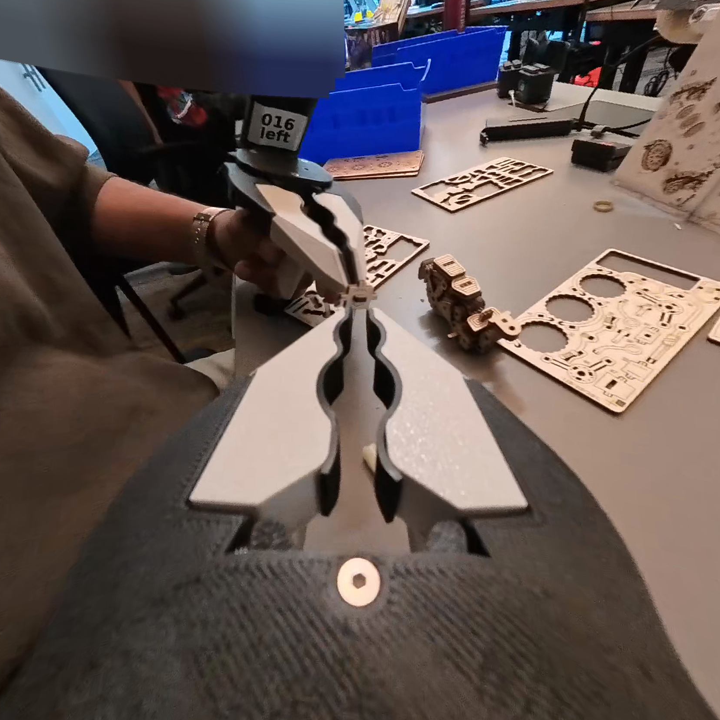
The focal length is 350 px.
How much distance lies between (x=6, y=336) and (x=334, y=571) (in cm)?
26.9

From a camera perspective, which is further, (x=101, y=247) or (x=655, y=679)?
(x=101, y=247)

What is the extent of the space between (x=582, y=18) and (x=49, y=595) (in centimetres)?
261.9

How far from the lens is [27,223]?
0.824 ft

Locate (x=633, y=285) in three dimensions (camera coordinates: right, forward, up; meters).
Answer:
(0.218, 0.275, 0.060)

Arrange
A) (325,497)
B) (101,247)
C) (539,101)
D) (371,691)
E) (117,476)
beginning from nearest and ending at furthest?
(371,691), (325,497), (117,476), (101,247), (539,101)

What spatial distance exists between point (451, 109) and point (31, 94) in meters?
4.356

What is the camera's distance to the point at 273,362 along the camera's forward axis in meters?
0.100

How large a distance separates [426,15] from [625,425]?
16.106 ft

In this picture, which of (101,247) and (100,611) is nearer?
(100,611)

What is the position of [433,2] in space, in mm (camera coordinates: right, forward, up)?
(845, 3783, 4106)

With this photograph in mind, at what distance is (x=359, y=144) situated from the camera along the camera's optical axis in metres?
0.573

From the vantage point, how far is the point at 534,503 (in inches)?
2.60

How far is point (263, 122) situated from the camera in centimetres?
24.3

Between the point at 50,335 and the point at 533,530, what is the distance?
0.325 meters

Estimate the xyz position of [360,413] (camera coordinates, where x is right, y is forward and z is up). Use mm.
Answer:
(1, 235, -35)

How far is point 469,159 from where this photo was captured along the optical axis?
1.718 ft

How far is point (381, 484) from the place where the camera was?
0.078 meters

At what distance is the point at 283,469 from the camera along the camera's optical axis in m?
0.071

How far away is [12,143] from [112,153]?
41.87 inches

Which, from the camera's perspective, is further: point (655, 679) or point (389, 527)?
point (389, 527)

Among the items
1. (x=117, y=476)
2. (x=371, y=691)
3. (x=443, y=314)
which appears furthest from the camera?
(x=443, y=314)

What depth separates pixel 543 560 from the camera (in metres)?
0.058
